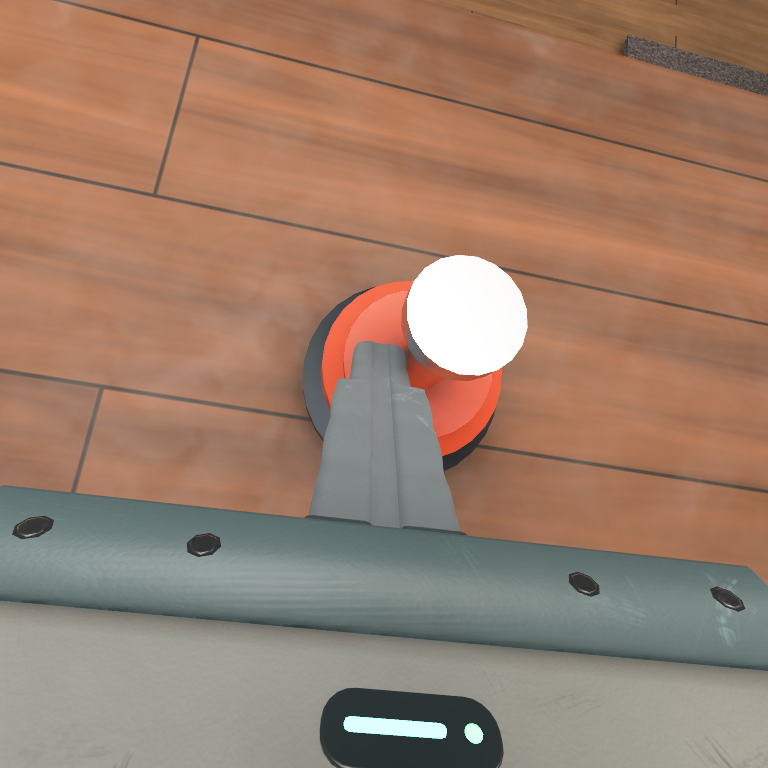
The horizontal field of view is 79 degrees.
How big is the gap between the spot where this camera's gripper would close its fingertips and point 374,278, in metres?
0.108

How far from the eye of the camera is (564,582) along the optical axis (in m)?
0.073

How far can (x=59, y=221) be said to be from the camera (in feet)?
0.895

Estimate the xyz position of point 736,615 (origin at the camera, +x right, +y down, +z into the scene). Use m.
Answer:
(0.054, 0.036, 0.072)

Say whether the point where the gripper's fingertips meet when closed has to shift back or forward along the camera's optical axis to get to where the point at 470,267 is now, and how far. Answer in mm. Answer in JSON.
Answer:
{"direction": "back", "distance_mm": 42}

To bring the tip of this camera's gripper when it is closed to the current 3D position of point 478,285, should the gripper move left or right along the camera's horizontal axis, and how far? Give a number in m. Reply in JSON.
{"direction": "right", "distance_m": 0.037}

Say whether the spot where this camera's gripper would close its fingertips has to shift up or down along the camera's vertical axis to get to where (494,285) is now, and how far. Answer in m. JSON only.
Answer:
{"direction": "up", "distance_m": 0.028}

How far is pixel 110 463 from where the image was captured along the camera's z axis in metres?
0.253

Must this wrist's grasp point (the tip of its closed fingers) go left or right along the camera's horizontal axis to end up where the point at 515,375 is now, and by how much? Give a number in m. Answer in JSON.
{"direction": "right", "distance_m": 0.088}

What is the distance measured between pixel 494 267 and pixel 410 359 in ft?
0.171

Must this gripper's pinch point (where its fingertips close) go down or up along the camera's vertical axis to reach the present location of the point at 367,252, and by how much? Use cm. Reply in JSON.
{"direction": "up", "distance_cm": 7.7}

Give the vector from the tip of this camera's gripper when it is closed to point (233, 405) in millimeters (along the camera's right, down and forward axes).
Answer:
(-83, 19, 61)

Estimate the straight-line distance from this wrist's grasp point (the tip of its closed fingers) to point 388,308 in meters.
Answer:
0.042

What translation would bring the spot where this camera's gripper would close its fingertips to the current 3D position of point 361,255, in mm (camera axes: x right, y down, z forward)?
(-11, -75, 91)

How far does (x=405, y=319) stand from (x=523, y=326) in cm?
4.2

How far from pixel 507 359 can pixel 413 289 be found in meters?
0.041

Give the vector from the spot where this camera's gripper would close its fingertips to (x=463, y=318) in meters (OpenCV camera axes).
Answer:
(0.031, -0.016, -0.046)

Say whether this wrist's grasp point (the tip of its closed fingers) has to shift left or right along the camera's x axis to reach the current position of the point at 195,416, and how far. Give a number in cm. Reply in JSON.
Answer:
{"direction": "left", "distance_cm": 10.3}

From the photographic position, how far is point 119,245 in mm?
276

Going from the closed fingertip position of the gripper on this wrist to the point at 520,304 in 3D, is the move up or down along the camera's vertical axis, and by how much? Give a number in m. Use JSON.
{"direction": "up", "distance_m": 0.021}
